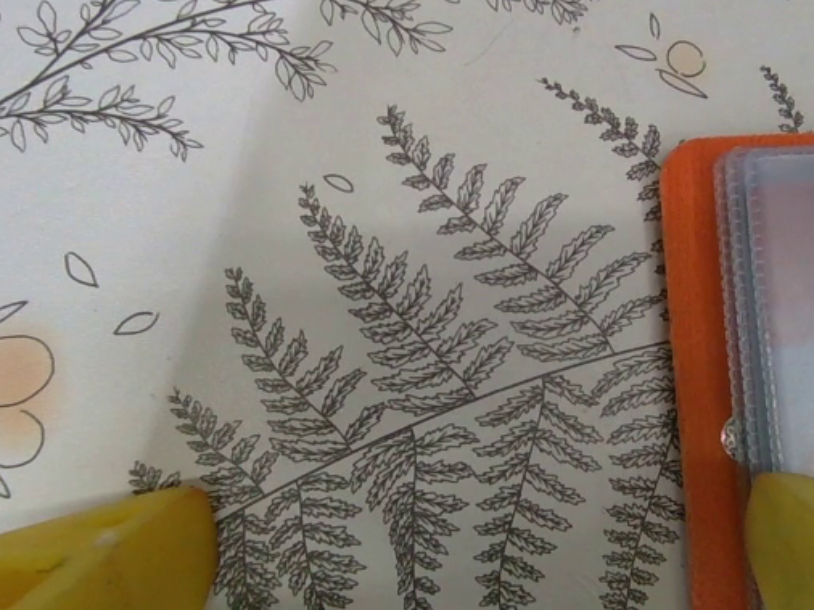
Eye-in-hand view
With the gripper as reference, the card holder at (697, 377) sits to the right.
